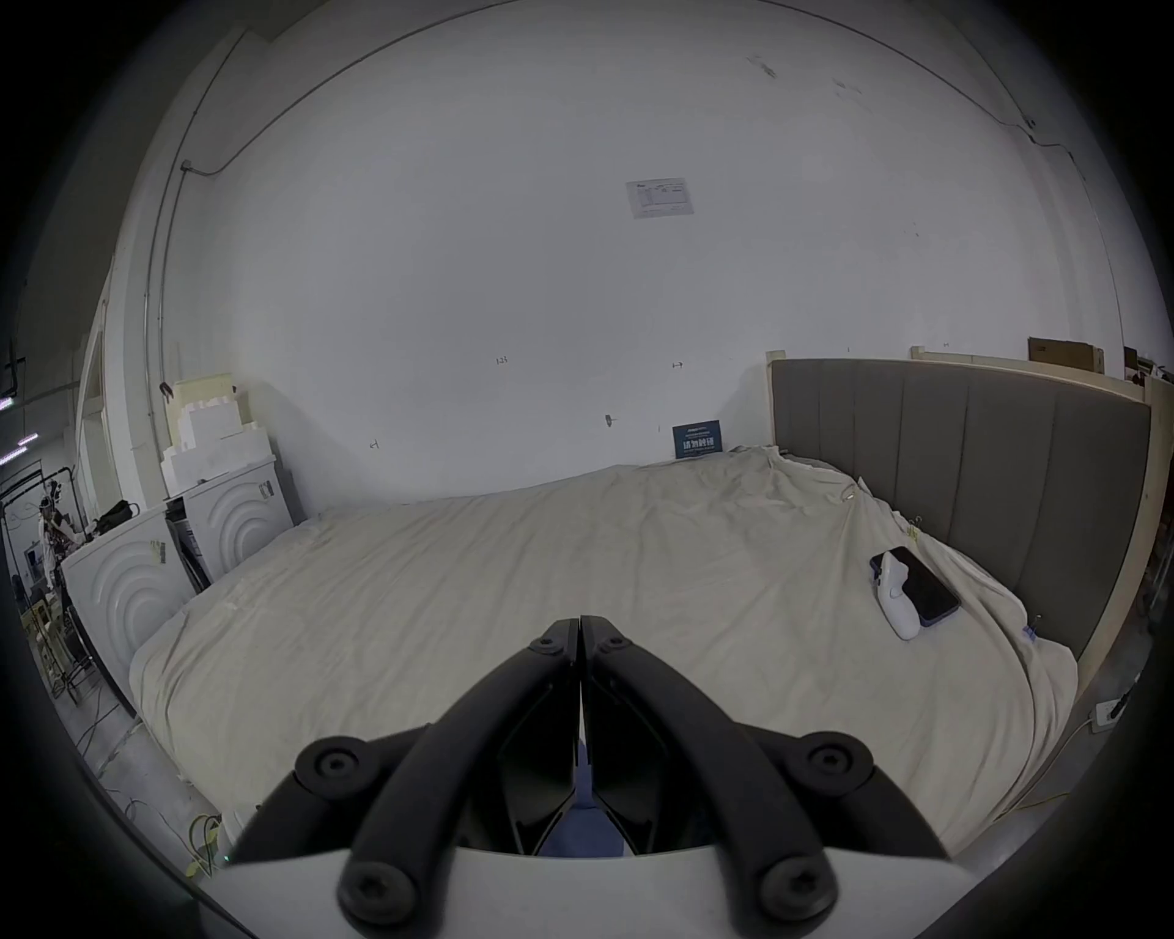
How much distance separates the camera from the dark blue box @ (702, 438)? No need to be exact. 121 cm
